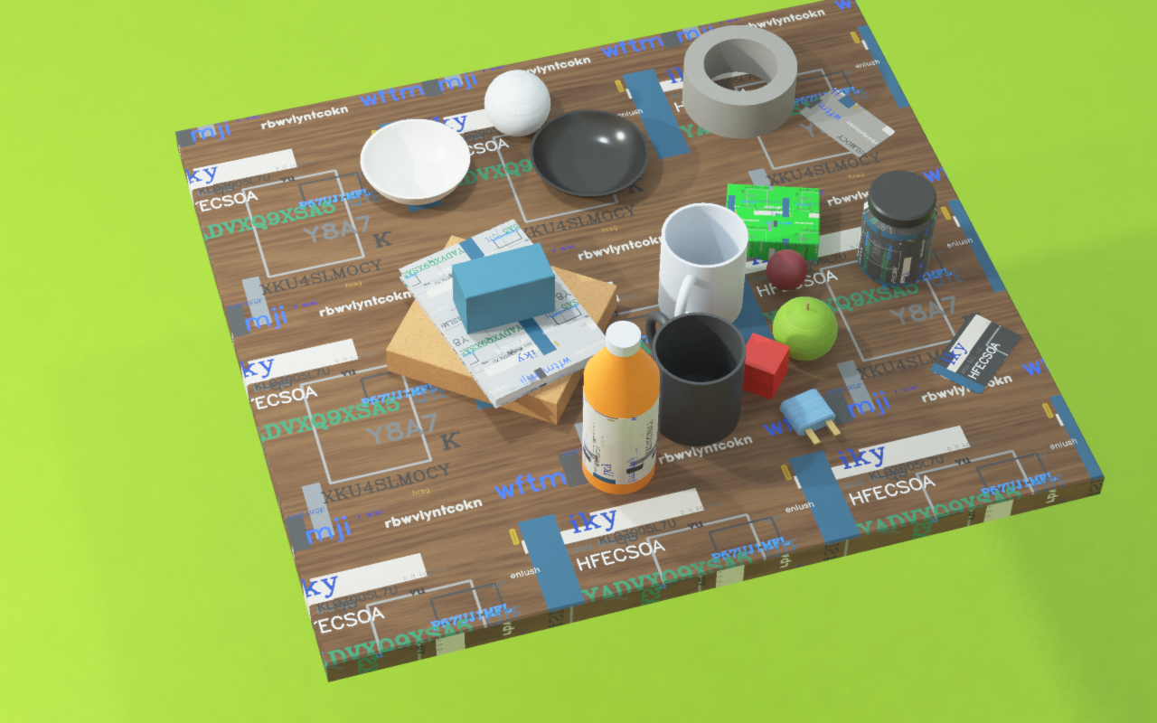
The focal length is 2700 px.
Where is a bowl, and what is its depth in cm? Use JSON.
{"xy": [415, 161], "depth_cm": 271.9}
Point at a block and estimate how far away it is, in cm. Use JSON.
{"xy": [765, 365], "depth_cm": 251.3}
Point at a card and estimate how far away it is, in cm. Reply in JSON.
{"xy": [847, 122], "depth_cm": 276.4}
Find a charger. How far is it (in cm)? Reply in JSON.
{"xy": [809, 415], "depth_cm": 250.6}
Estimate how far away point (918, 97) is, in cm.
376.4
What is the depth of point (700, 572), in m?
2.411
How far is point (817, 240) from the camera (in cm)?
262.5
